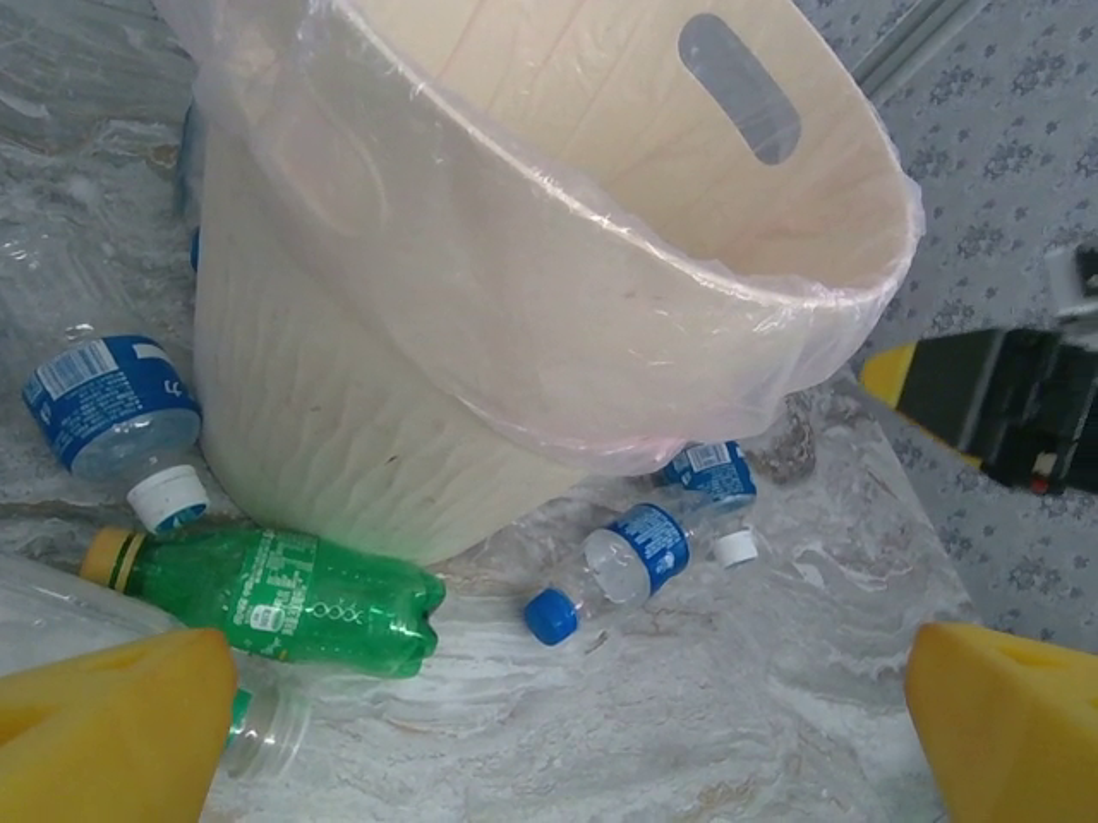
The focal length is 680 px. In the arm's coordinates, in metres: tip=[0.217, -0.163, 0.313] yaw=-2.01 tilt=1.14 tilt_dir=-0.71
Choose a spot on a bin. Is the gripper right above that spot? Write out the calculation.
Bin: at (527, 247)
Where the gripper would land: (235, 815)
Offset right in the picture: about -0.003 m
Offset up in the picture: about 0.096 m
Picture right, in the arm's axes = (cos(yaw), sin(yaw)) = (cos(-2.01), sin(-2.01)) = (-0.425, -0.905)
Picture up, in the arm's axes = (-sin(yaw), cos(yaw)) = (0.905, -0.425)
Move = offset right * picture right + offset up * picture up = -0.003 * (-0.425, -0.905) + 0.096 * (0.905, -0.425) = (0.088, -0.038) m
Goal = tip + move = (0.217, -0.163) + (0.088, -0.038) = (0.305, -0.201) m
Length of the move = sqrt(0.088^2 + (-0.038)^2) = 0.096 m
Lined up (within 0.02 m)? 0.096 >= 0.02, so no
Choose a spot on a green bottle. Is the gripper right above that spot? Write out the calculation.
Green bottle: at (295, 599)
Where the gripper would land: (235, 815)
Offset right in the picture: about -0.004 m
Offset up in the picture: about 0.082 m
Picture right, in the arm's axes = (cos(yaw), sin(yaw)) = (cos(-2.01), sin(-2.01)) = (-0.425, -0.905)
Picture up, in the arm's axes = (-sin(yaw), cos(yaw)) = (0.905, -0.425)
Move = offset right * picture right + offset up * picture up = -0.004 * (-0.425, -0.905) + 0.082 * (0.905, -0.425) = (0.076, -0.031) m
Goal = tip + move = (0.217, -0.163) + (0.076, -0.031) = (0.293, -0.194) m
Length of the move = sqrt(0.076^2 + (-0.031)^2) = 0.082 m
Lined up (within 0.02 m)? 0.082 >= 0.02, so no
